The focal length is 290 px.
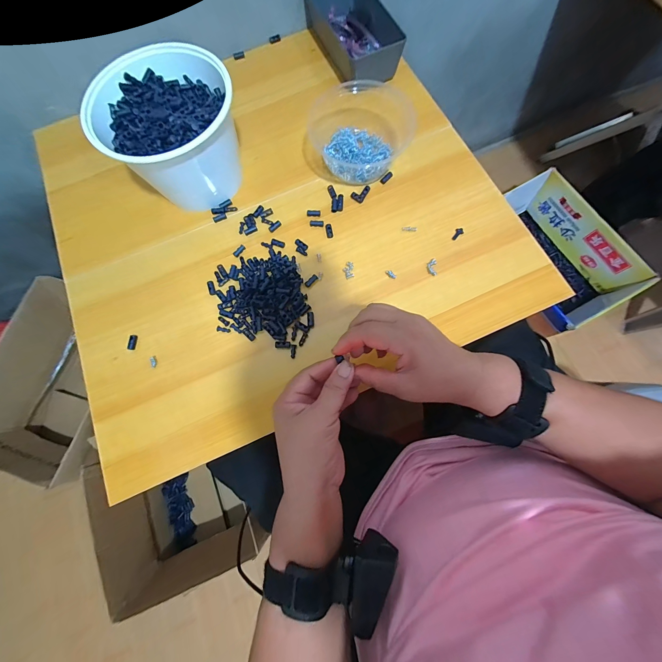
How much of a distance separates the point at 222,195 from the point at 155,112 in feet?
0.355

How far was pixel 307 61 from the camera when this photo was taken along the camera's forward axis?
48.5 centimetres

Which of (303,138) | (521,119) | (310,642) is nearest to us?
(310,642)

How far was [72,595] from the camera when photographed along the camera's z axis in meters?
0.773

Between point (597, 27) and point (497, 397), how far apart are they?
1048 millimetres

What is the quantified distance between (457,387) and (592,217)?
0.830m

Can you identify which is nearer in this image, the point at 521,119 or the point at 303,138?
the point at 303,138

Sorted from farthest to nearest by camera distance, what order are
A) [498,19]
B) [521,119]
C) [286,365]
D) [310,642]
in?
[521,119] > [498,19] > [286,365] > [310,642]

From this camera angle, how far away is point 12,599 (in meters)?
0.721

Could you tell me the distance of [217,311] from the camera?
0.372 meters

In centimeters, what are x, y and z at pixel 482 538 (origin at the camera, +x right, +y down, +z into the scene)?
(11.3, 15.5, 21.7)

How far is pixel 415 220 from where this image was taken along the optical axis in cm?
39.8

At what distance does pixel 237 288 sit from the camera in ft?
1.243

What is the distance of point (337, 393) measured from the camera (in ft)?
0.842

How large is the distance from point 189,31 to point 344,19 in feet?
0.810

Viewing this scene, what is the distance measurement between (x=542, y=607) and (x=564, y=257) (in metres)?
0.955

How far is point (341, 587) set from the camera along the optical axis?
22.6cm

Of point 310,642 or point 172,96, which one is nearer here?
point 310,642

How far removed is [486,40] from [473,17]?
72 millimetres

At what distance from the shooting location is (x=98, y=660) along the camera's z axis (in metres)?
0.709

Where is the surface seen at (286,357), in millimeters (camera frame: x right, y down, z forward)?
(-54, 32, 354)

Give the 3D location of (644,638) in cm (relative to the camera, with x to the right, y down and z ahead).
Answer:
(15.5, 15.2, 14.3)
